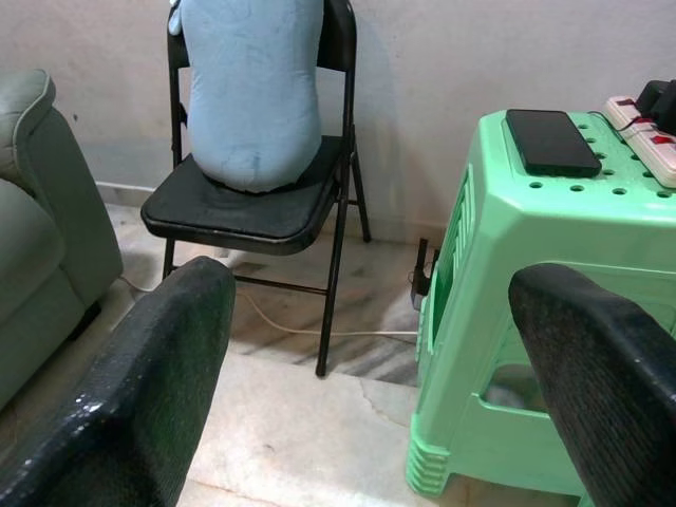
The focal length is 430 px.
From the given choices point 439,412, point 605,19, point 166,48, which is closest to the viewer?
point 439,412

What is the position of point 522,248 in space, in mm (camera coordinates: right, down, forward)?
(184, -1, 433)

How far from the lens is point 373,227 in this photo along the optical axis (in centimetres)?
127.5

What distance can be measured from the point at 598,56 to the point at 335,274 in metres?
0.700

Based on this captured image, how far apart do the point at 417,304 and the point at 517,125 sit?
60.2 centimetres

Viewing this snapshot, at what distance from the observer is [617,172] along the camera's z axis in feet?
1.496

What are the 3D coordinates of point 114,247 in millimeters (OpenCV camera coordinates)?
(-584, -6, 1107)

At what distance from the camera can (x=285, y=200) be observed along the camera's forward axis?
2.825 feet

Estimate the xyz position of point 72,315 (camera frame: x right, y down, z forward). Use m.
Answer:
(-0.620, 0.151, 0.988)

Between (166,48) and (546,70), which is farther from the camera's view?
(166,48)

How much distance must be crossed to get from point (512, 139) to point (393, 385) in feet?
1.948

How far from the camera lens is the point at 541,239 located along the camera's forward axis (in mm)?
423

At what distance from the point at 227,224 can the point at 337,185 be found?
0.814 ft

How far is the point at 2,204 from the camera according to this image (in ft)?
2.642

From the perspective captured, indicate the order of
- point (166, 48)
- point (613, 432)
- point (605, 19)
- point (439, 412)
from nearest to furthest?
point (613, 432) → point (439, 412) → point (605, 19) → point (166, 48)

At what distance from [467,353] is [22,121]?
3.011ft

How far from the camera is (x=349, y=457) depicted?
2.695 ft

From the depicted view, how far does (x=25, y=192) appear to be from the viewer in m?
0.850

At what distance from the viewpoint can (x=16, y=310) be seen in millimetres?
826

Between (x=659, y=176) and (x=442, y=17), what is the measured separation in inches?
24.74

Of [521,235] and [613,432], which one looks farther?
[521,235]

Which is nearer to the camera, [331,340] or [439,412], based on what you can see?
[439,412]

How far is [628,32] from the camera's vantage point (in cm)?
83.8
